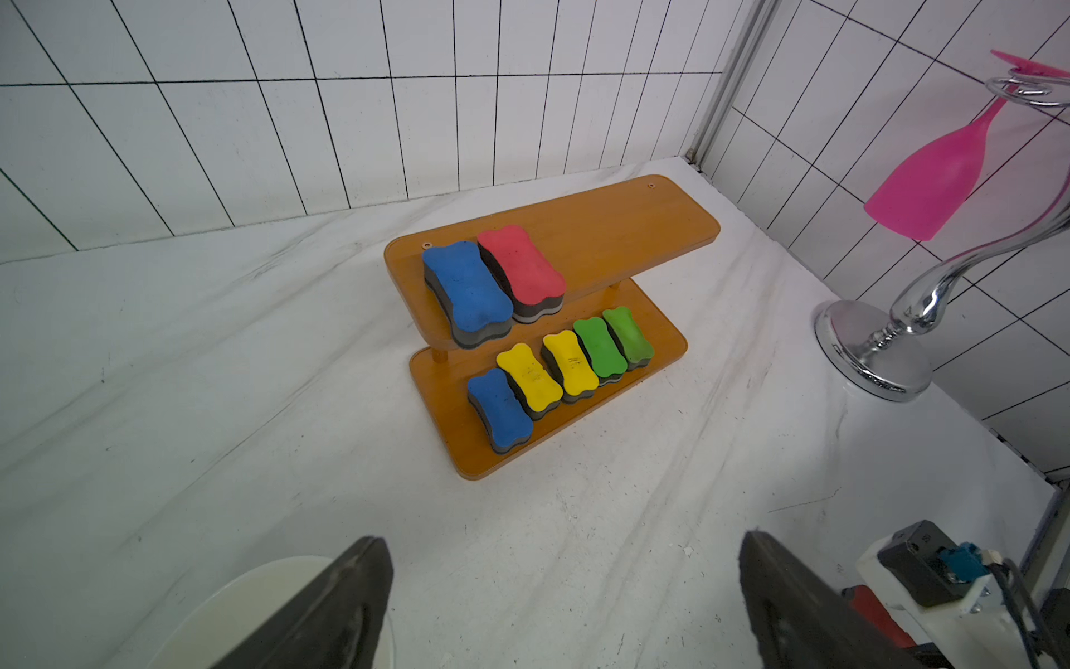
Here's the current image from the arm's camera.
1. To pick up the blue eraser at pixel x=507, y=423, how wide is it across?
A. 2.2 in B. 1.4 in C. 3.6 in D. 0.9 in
B.
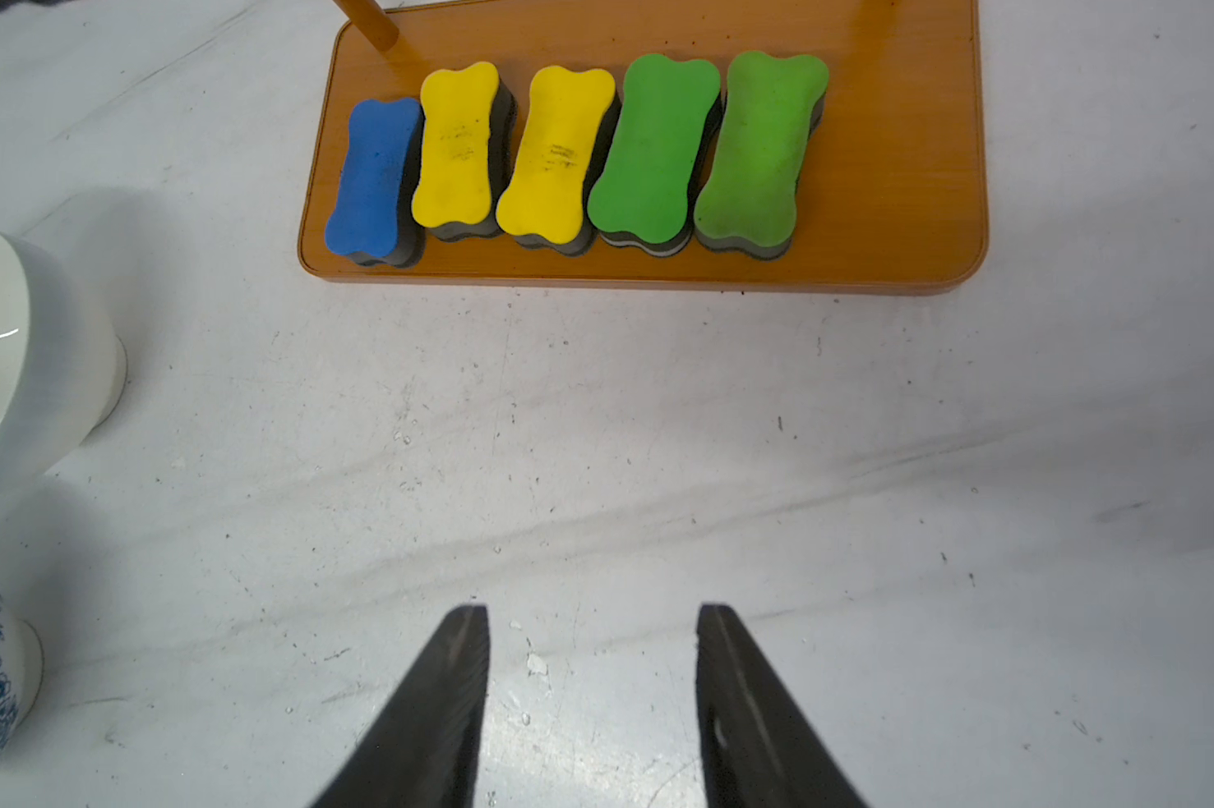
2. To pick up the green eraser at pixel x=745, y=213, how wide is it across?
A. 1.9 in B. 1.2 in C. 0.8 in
B.
